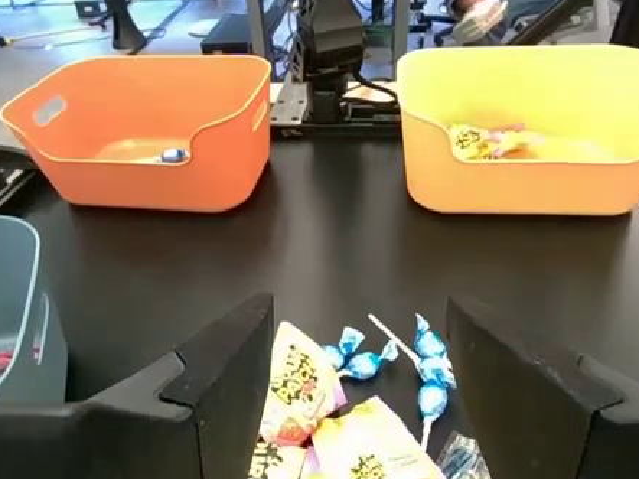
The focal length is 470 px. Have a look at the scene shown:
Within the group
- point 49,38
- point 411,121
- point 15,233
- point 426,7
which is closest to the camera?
point 15,233

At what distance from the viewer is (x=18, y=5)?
15.150ft

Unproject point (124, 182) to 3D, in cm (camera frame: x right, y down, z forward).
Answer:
(-21.3, -6.2, 50.8)

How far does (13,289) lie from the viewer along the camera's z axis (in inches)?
14.82

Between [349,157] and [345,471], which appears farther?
[349,157]

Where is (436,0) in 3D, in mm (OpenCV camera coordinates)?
(734, -1503, 2916)

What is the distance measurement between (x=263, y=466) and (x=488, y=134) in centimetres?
43.0

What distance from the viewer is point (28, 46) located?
376.8 centimetres

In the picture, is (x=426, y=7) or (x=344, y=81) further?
(x=426, y=7)

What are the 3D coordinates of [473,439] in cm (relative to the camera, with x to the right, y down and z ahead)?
(10.6, 13.7, 32.0)

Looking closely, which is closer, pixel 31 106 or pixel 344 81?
pixel 31 106

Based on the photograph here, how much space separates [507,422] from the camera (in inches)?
3.10

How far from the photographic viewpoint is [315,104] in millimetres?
639

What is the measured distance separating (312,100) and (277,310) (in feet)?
1.101

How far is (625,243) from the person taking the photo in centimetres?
46.2

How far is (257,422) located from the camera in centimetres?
9.0

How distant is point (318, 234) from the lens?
50.1 centimetres

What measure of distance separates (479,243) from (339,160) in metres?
0.220

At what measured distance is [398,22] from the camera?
1.863 metres

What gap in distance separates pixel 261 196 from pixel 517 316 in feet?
1.021

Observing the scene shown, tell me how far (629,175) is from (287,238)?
1.116 feet

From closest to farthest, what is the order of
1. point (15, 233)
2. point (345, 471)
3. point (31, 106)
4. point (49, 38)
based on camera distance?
1. point (345, 471)
2. point (15, 233)
3. point (31, 106)
4. point (49, 38)

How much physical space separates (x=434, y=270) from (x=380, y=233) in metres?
0.075
